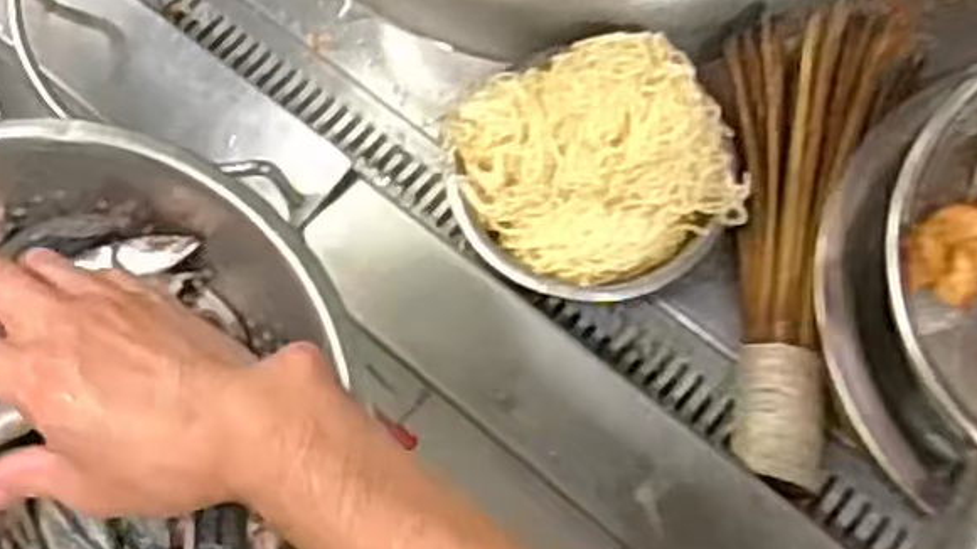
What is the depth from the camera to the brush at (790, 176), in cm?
69.0
